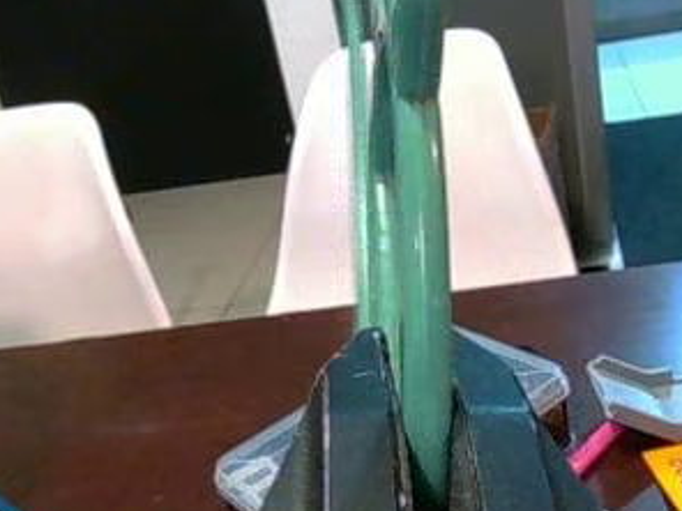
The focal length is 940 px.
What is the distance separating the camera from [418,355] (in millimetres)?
82

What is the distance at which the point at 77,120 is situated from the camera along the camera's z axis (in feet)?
3.269

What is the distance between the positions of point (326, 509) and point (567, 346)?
0.500m

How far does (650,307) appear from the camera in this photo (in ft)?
1.898

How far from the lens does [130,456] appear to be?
54.4 cm

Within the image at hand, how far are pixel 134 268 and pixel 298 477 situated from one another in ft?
3.022

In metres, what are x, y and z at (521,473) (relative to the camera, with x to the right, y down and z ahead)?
(0.015, 0.018, 0.078)

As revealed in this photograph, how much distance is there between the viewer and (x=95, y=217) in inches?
38.91

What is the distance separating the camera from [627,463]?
1.495 ft

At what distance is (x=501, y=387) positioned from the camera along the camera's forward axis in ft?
0.290

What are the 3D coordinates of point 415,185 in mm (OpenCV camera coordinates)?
(7, -6, 82)

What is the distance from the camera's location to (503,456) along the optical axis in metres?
0.079

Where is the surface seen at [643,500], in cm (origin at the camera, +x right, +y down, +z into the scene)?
(13.9, 11.3, 42.9)

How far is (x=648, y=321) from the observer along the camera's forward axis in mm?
562
